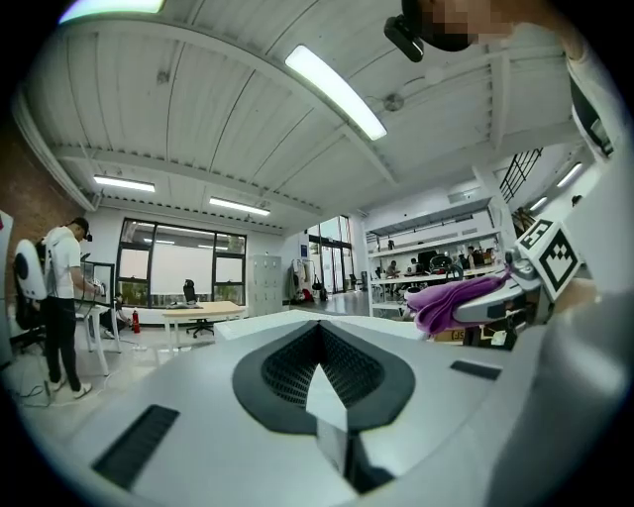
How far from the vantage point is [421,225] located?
7.436 feet

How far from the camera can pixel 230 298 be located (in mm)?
3920

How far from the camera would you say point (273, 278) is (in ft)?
13.60

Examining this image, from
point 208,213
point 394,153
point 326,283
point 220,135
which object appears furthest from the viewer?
point 326,283

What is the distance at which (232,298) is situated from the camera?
12.987 feet

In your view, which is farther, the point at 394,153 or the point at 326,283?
the point at 326,283

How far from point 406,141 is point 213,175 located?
3093 millimetres

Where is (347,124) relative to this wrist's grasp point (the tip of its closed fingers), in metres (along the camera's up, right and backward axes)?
(1.419, 0.313, -1.218)

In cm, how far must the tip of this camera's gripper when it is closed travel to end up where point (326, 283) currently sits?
546.1

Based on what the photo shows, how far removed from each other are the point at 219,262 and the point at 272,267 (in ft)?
5.24

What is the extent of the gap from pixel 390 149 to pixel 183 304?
3765mm

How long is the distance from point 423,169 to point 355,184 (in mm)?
1331

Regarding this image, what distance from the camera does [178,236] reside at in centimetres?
314.7

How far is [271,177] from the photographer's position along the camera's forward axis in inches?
97.37

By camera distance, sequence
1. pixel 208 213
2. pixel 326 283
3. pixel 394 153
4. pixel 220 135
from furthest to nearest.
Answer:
pixel 326 283 > pixel 208 213 > pixel 394 153 > pixel 220 135

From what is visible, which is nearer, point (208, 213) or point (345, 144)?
point (345, 144)

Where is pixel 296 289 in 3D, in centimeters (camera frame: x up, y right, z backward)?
(-134.0, -69.8, -484.1)

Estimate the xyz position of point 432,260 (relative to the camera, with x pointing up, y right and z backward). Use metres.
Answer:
(-0.164, 1.636, -1.823)

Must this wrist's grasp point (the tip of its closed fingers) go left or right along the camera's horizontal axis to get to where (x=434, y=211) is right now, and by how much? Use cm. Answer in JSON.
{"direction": "right", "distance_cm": 161.1}

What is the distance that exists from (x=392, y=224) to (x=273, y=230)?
3.84 meters

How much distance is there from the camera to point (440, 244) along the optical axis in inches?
62.20

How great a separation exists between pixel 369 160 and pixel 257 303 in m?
4.08

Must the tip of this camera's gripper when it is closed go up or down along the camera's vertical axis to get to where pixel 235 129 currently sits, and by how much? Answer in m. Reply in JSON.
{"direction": "up", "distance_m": 1.549}

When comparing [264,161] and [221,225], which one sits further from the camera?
[221,225]

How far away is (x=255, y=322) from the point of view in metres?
0.40

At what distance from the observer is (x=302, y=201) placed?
3.40m

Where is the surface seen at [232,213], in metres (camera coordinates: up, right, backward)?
(0.985, -2.322, -3.687)
